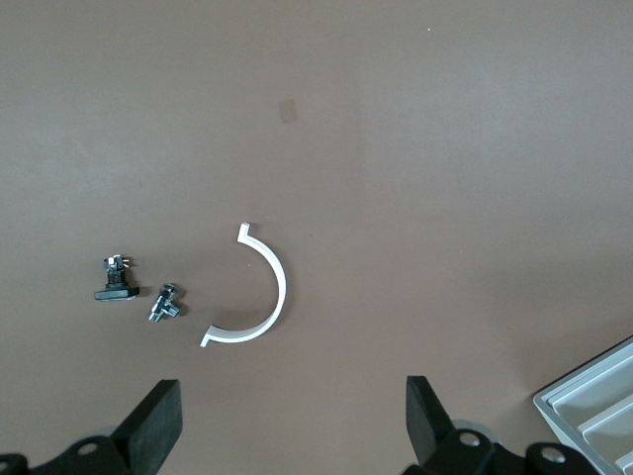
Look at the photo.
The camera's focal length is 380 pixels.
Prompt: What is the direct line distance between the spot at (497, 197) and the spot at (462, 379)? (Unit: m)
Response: 0.279 m

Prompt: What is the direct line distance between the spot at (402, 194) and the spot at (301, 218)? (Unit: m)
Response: 0.146 m

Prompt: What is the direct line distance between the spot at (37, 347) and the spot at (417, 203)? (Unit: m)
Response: 0.619 m

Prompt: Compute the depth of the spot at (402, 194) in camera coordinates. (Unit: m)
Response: 0.539 m

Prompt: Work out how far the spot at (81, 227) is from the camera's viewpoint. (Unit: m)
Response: 0.557 m

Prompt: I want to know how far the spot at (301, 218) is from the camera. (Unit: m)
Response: 0.548 m

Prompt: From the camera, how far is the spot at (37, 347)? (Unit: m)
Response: 0.589 m

